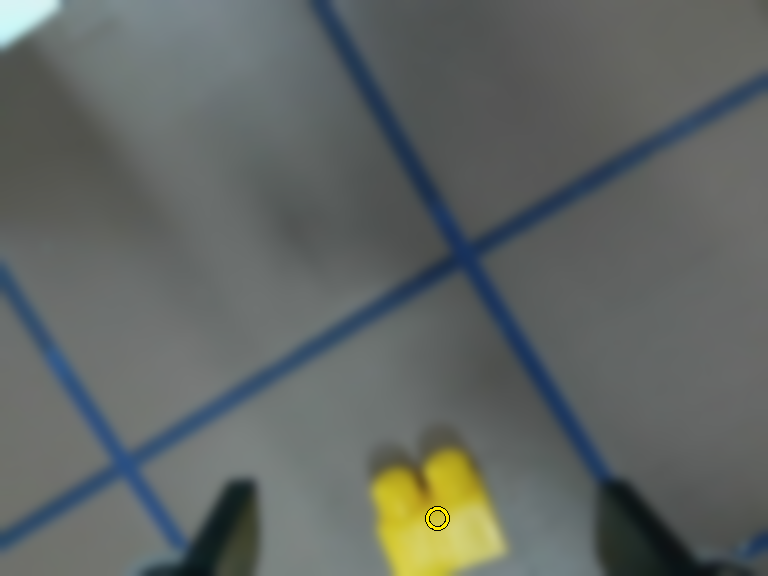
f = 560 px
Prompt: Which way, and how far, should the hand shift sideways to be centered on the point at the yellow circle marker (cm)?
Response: right 1.4 cm

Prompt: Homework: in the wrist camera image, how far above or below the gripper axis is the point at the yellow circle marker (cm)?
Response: down 8.1 cm

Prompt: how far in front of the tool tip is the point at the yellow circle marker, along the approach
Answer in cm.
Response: 13.3 cm

